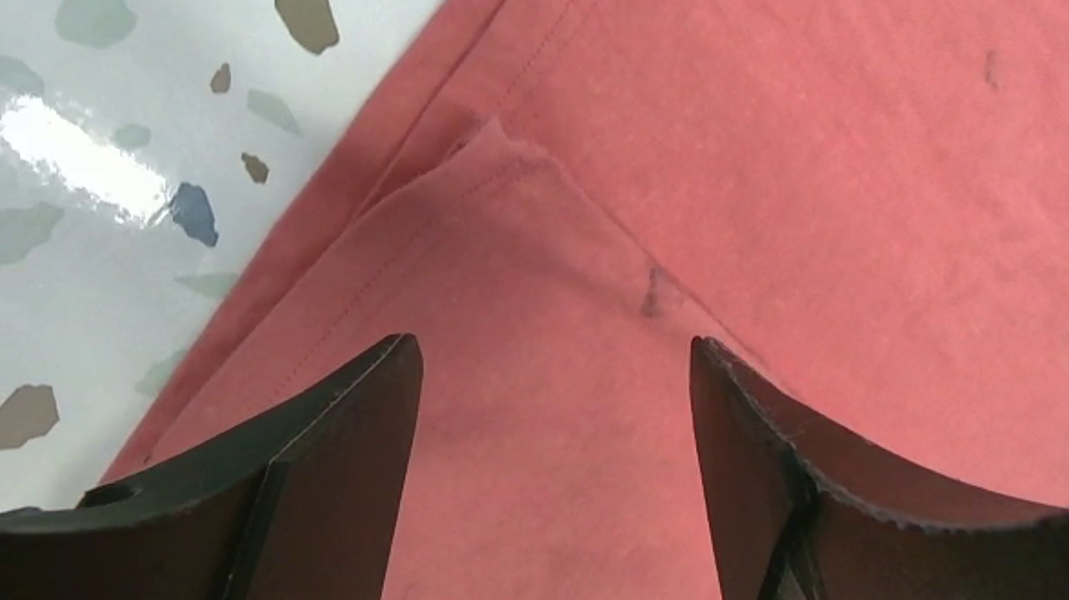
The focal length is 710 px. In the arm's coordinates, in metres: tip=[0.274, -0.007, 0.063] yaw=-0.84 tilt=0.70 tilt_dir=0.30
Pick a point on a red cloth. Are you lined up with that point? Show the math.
Red cloth: pixel (828, 42)
Where the gripper would land if it went straight down: (497, 285)
Gap right in the image: about 0.105 m
Gap up in the image: about 0.067 m
Image right, in the arm's axes = (cos(yaw), sin(yaw)) = (cos(-0.84), sin(-0.84)) = (0.667, -0.745)
Image up, in the arm's axes = (-sin(yaw), cos(yaw)) = (0.745, 0.667)
Move = gap right * image right + gap up * image up = 0.105 * (0.667, -0.745) + 0.067 * (0.745, 0.667) = (0.120, -0.034) m
Goal = tip + move = (0.274, -0.007) + (0.120, -0.034) = (0.394, -0.041) m
Length of the move = sqrt(0.120^2 + (-0.034)^2) = 0.125 m
Lined up (within 0.02 m)? 0.125 >= 0.02, so no
